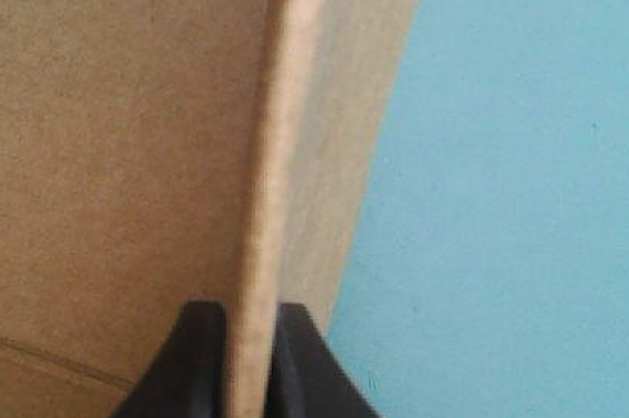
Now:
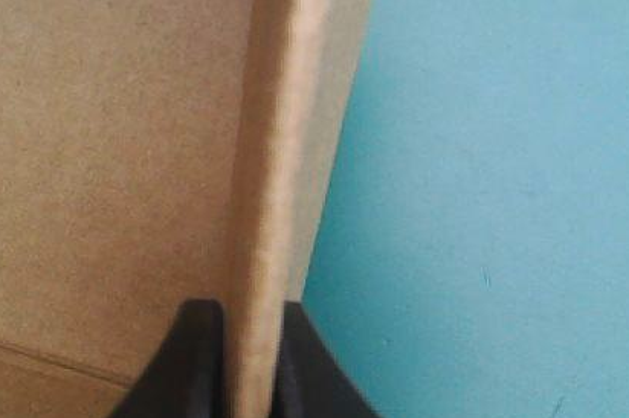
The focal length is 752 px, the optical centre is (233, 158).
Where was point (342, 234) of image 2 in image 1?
hidden
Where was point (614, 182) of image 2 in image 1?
[518, 309]
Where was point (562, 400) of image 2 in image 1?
out of view
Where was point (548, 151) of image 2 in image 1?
[462, 276]
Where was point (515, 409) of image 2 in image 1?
out of view
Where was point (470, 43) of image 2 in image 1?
[400, 173]
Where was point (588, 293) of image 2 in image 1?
[491, 410]
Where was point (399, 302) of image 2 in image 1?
hidden
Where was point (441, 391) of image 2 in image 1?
out of view
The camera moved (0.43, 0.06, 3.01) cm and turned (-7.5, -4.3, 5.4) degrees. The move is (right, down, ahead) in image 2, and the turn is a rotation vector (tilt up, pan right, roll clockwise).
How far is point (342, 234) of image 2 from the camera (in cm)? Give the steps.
Match in image 1: hidden, so can't triangulate
Depth ≈ 31.2 cm
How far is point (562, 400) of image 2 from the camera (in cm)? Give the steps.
Match in image 1: out of view, so can't triangulate
Depth ≈ 29.0 cm
